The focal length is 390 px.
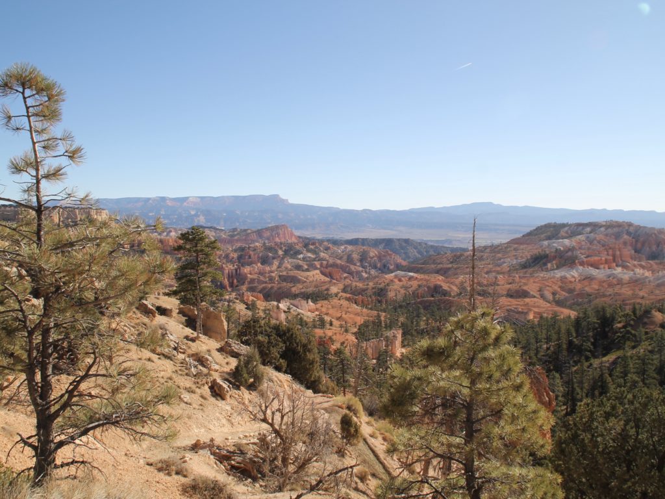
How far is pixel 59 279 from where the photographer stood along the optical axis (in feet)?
14.9

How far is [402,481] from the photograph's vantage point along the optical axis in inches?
267

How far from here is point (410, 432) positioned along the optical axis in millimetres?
6773

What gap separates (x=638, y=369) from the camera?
36844 millimetres

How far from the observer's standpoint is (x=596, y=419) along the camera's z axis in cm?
1346

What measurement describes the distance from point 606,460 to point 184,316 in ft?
75.9

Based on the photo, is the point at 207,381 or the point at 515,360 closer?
the point at 515,360

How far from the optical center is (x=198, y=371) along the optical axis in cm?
1639

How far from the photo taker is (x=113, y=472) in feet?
25.7

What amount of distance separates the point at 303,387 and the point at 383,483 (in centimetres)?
1375

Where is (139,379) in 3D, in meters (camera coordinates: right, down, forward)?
(-2.80, 1.88, 5.61)

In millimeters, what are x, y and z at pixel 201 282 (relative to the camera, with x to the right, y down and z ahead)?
(-7387, 1888, 21812)

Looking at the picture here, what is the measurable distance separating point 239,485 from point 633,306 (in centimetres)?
7295

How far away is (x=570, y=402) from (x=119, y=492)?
1603 inches

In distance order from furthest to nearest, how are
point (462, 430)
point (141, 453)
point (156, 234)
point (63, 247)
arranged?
point (141, 453) → point (462, 430) → point (156, 234) → point (63, 247)

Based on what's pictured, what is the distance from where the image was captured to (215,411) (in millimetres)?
14242

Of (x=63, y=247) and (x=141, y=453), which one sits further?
(x=141, y=453)

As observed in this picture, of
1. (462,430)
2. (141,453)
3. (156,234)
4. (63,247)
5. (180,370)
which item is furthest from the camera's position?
(180,370)

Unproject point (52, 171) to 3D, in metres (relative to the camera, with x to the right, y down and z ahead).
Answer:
(-3.66, -1.01, 5.05)

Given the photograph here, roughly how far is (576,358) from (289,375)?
43353mm

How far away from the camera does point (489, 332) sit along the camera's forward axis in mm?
6367

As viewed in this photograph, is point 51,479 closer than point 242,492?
Yes

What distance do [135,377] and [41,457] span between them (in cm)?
135
